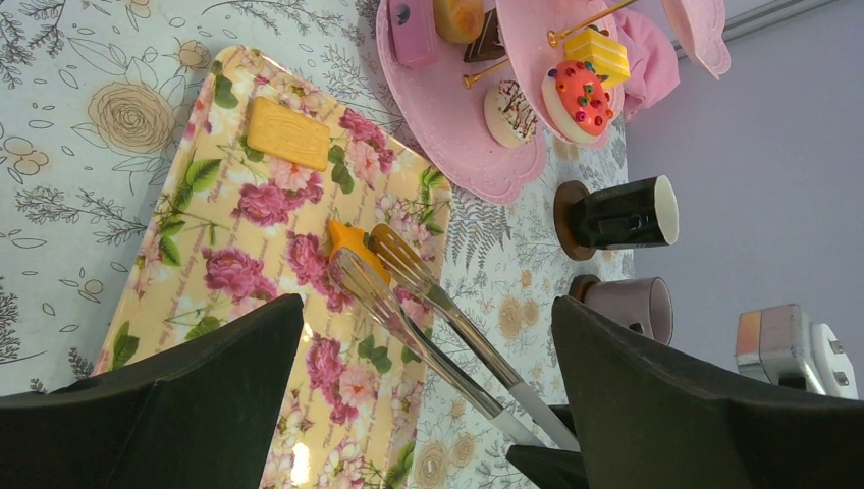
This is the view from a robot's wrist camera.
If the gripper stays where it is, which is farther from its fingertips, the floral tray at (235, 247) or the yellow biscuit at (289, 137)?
the yellow biscuit
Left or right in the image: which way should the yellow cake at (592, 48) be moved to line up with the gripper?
left
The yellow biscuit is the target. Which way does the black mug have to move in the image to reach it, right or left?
left
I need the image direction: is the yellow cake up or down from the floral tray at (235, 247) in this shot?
up
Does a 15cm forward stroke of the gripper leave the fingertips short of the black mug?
yes
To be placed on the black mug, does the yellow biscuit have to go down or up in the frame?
down
